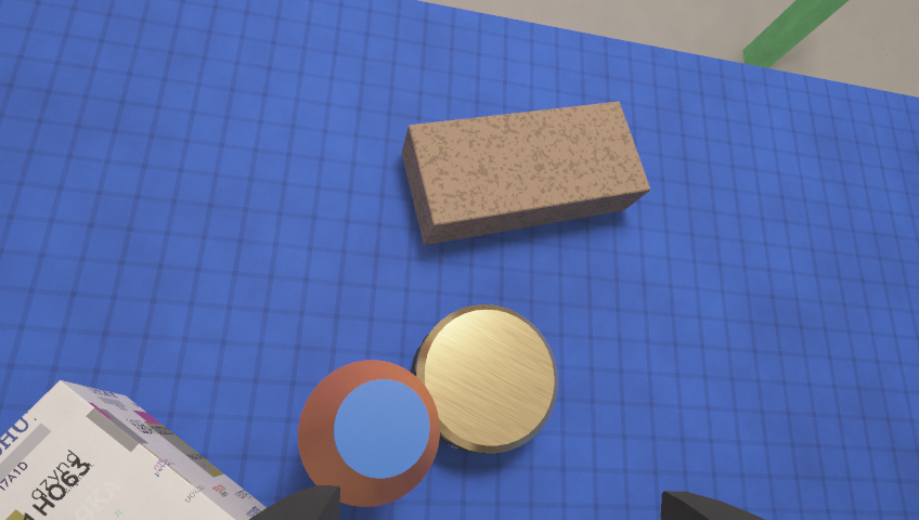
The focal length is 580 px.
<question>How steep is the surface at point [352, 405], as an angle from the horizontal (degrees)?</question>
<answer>0°</answer>
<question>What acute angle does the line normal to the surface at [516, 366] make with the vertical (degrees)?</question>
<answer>0°</answer>
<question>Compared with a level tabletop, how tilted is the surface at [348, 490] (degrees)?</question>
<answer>66°</answer>
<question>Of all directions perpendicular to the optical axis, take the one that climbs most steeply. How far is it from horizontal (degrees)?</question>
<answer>21°</answer>
